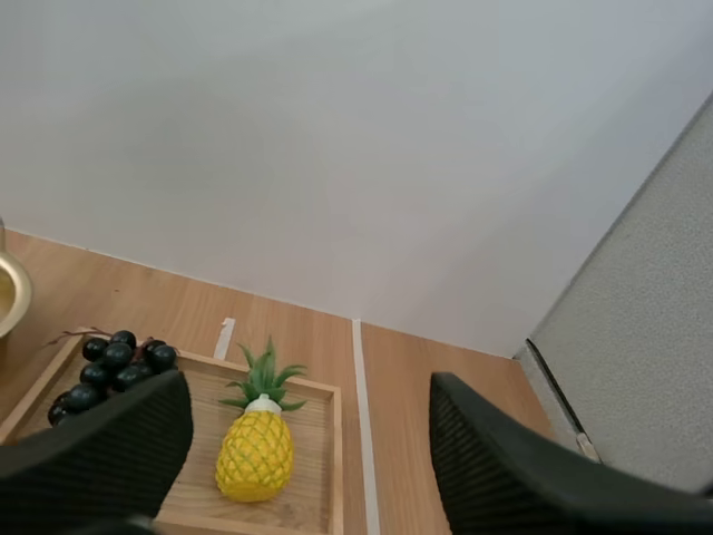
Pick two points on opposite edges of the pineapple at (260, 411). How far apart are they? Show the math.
Physical span: about 12.6 cm
Edge pixels: (244, 501), (273, 347)
Apparent span = sqrt((273 - 244)^2 + (501 - 347)^2) = 157 px
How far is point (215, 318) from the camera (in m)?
0.512
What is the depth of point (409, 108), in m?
0.460
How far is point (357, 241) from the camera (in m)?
0.544
